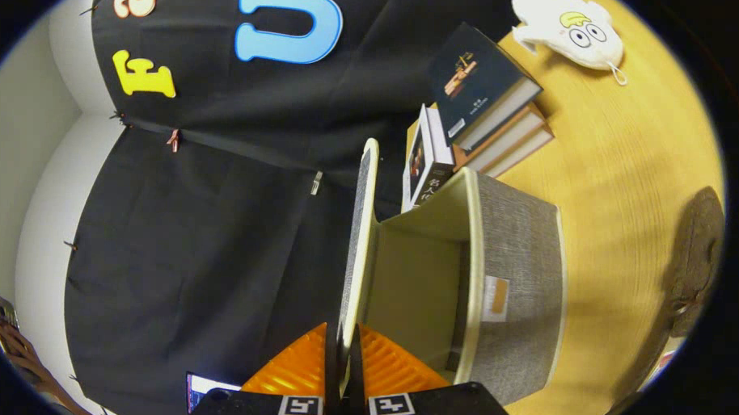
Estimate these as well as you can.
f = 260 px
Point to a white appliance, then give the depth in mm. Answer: No white appliance visible.
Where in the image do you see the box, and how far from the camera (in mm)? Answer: (523,270), 197 mm
